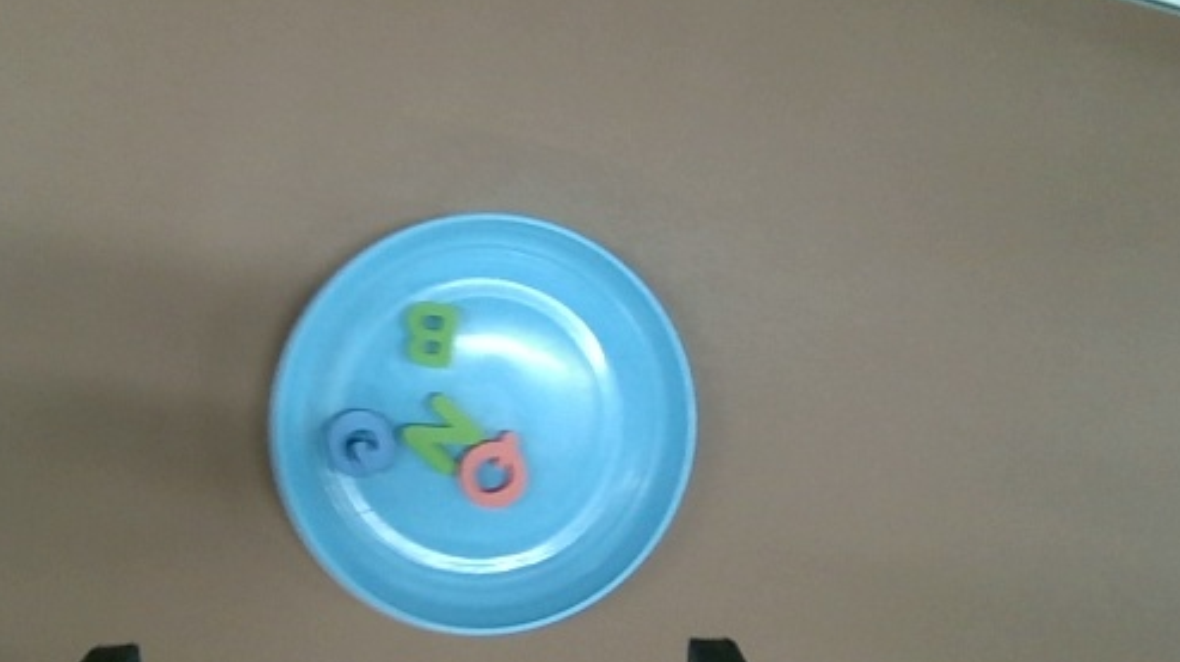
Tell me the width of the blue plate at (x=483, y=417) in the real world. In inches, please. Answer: About 7.8 inches, judging by the image.
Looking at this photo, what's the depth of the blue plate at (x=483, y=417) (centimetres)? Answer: Roughly 45.0 centimetres from the viewpoint.
